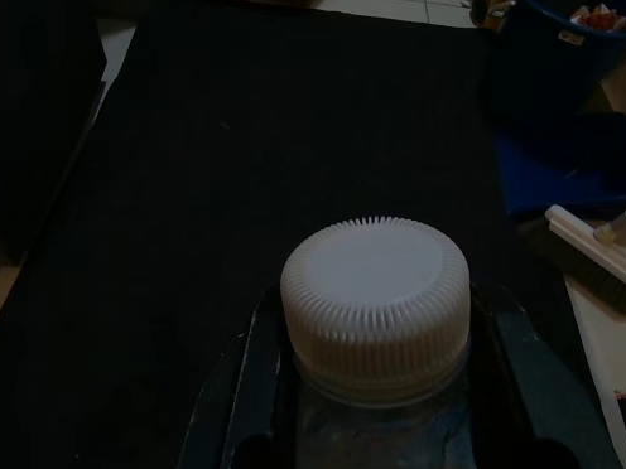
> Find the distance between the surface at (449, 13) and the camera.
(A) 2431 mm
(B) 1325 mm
(B) 1325 mm
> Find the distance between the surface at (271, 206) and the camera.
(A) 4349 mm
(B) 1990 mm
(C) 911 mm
(C) 911 mm
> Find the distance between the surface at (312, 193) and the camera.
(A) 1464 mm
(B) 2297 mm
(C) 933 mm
(C) 933 mm
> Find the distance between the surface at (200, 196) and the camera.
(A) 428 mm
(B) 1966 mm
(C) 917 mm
(C) 917 mm
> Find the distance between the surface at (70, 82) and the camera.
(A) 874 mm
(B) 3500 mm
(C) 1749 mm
(A) 874 mm
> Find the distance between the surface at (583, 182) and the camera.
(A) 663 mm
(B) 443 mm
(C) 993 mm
(C) 993 mm
